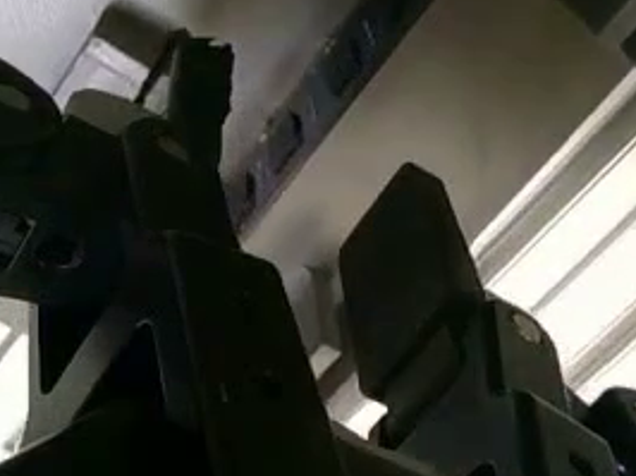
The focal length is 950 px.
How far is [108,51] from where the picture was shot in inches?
6.40

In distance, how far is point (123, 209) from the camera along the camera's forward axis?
0.10 metres

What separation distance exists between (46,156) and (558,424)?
6.1 centimetres

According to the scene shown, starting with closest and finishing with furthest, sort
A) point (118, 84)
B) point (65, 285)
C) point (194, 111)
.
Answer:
point (65, 285), point (194, 111), point (118, 84)

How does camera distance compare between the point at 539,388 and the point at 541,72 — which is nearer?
the point at 539,388

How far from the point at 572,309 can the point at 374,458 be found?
14.4 centimetres

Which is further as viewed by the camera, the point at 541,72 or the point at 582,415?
the point at 541,72

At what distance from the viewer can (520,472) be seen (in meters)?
0.09

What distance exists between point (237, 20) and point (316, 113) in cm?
2.4

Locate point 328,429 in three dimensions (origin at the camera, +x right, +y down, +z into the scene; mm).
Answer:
(1, 16, 80)

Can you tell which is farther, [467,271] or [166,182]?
[467,271]

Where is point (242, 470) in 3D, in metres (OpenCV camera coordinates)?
(-0.006, 0.017, 0.071)

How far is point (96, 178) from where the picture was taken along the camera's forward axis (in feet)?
0.34

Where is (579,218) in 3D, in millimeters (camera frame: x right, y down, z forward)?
(57, -4, 209)

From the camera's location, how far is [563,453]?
9.4cm

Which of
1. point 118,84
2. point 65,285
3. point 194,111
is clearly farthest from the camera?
point 118,84

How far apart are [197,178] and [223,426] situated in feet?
0.15

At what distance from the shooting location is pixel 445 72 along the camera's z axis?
179 millimetres

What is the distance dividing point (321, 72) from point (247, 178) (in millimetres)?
26

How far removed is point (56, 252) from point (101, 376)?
0.66 inches

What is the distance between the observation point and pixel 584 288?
0.22m

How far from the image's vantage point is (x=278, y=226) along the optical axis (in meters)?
0.19

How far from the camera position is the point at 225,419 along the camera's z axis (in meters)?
0.07
